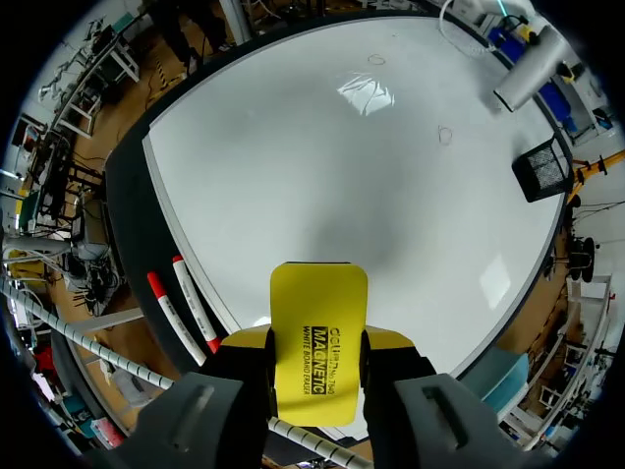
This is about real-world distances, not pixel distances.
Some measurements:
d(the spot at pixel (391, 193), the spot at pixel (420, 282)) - 4.0 inches
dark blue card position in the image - dark blue card not found
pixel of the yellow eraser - (318, 343)
